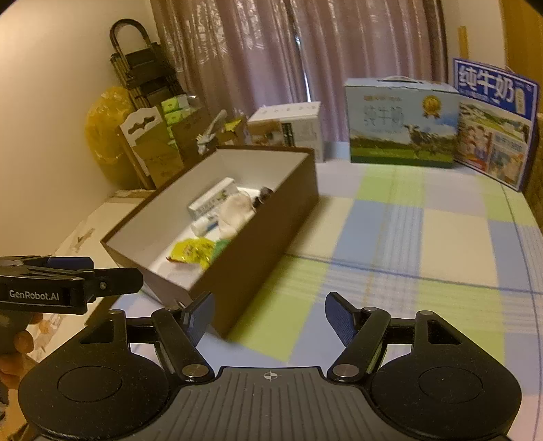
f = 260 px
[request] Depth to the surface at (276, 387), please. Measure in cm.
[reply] about 5.0 centimetres
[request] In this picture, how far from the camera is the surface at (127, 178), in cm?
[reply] about 145.9 centimetres
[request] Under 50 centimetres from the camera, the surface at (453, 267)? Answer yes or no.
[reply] yes
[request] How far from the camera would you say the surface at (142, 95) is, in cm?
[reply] about 145.4 centimetres
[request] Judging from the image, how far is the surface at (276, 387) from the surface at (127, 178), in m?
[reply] about 1.718 metres
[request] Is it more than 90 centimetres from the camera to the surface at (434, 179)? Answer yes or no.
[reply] no
